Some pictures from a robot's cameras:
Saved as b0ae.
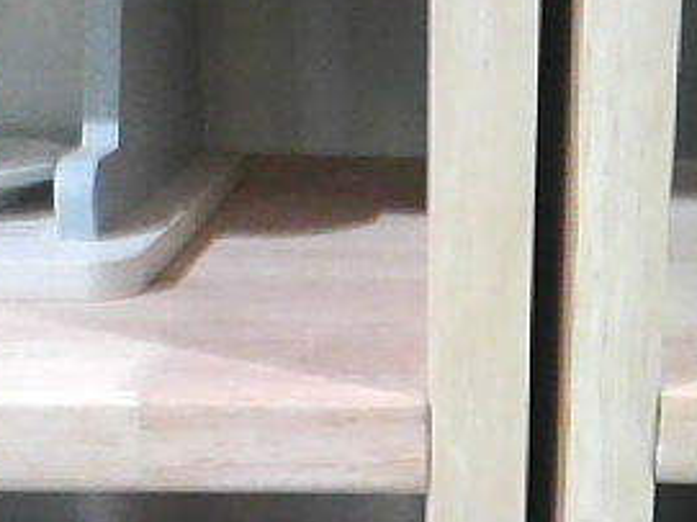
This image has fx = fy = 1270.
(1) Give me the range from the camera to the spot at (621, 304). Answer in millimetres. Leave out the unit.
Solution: 226
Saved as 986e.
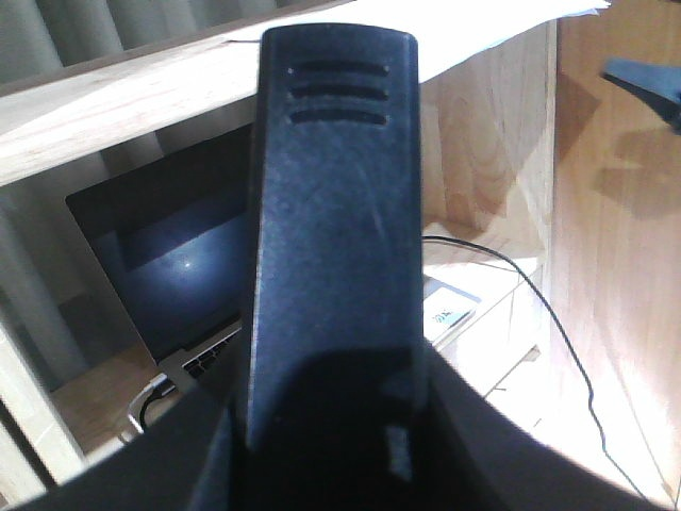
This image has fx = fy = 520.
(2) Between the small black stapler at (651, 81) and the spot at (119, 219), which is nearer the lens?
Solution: small black stapler at (651, 81)
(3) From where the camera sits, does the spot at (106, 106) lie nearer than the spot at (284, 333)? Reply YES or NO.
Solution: NO
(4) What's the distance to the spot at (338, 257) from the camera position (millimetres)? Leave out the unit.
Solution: 90
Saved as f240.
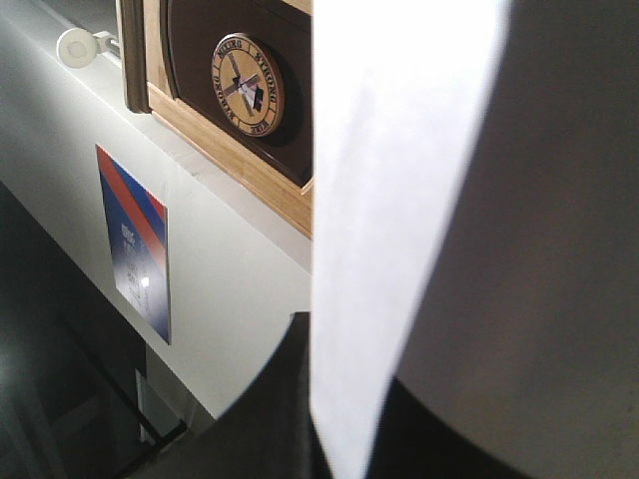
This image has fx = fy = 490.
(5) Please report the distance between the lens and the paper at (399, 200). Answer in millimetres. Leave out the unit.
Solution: 75
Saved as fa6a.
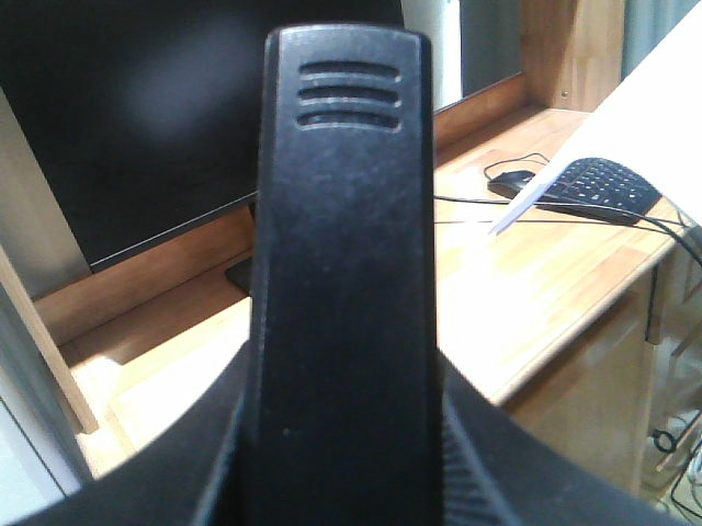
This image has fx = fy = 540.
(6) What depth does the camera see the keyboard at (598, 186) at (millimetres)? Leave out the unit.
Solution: 842
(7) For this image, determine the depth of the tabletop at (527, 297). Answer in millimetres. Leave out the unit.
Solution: 662
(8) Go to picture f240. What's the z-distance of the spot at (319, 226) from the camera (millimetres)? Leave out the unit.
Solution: 88
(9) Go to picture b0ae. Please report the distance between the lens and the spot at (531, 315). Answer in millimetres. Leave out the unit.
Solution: 240
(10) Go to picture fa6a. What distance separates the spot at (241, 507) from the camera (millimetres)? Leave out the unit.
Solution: 67
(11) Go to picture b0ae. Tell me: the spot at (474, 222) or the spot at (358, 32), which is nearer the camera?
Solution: spot at (474, 222)
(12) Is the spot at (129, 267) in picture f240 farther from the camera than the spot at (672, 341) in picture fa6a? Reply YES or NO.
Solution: YES
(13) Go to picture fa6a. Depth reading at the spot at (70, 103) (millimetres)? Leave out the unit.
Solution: 583
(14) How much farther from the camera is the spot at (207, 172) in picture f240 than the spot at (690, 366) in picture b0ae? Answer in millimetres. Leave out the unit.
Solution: 778
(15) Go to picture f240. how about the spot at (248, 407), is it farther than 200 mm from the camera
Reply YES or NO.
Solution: NO
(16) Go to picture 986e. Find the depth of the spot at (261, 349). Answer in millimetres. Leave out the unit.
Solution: 85
